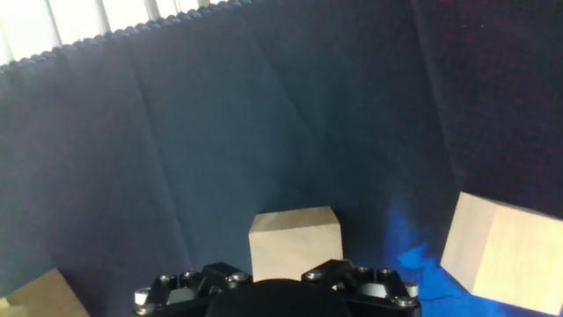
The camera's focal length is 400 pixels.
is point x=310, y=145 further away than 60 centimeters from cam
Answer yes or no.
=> No.
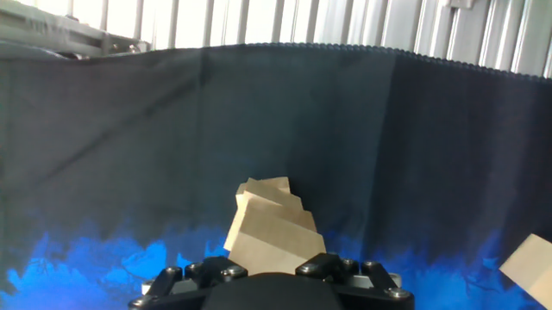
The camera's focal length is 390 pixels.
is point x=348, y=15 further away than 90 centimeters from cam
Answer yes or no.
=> No.
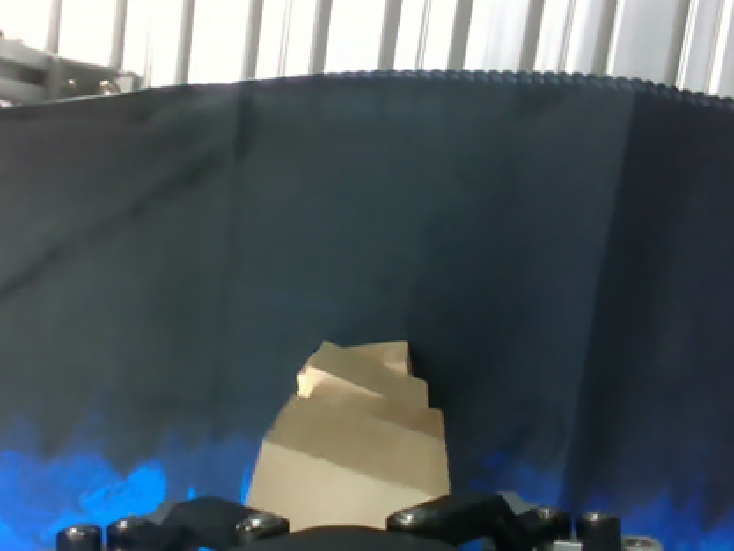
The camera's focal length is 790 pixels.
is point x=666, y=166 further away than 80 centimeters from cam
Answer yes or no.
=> No.
